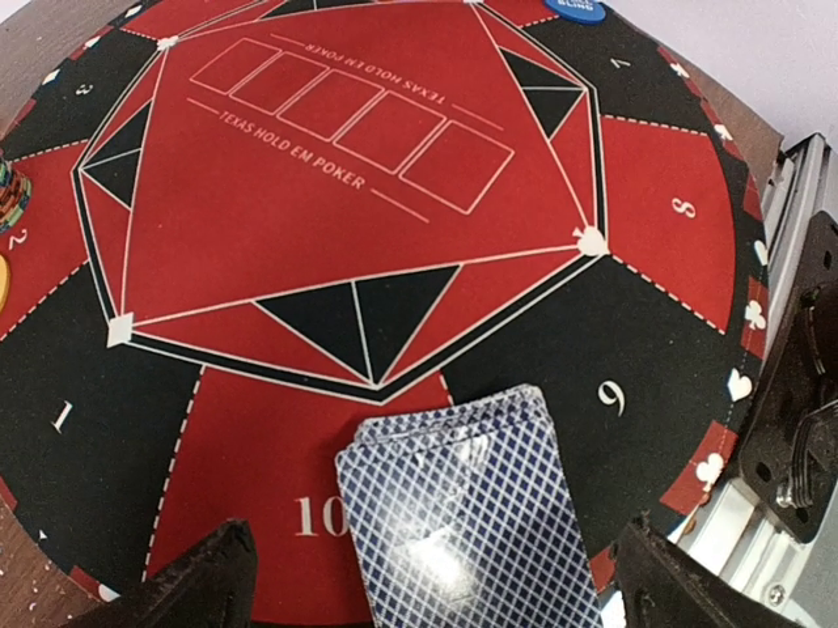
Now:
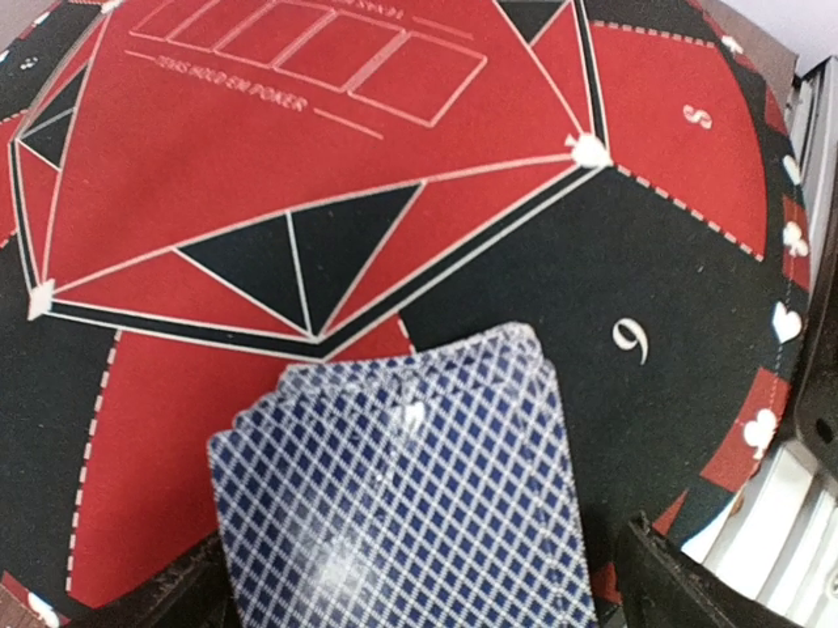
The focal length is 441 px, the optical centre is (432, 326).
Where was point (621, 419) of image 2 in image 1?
[601, 456]
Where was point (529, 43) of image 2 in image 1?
[549, 138]
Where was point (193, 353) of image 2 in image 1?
[272, 391]
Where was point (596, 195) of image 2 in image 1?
[594, 279]
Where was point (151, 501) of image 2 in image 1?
[231, 508]
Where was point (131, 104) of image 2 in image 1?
[199, 155]
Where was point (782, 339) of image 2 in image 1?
[734, 398]
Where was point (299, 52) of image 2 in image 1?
[354, 130]
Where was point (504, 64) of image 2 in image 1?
[528, 158]
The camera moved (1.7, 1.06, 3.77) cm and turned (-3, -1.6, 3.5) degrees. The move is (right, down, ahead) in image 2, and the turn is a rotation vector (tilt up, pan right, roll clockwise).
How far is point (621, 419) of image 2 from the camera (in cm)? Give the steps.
Match in image 1: (601, 456)
Lens distortion: too large to triangulate
Depth ~ 11.1 cm
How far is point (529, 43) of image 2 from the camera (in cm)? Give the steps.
Match in image 1: (549, 138)
Lens distortion: too large to triangulate
Depth ~ 15.5 cm
